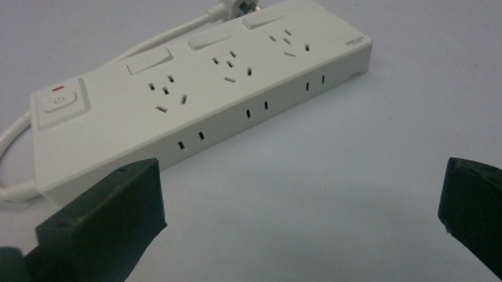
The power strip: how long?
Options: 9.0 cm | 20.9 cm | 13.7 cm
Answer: 20.9 cm
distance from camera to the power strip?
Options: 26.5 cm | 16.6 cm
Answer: 16.6 cm
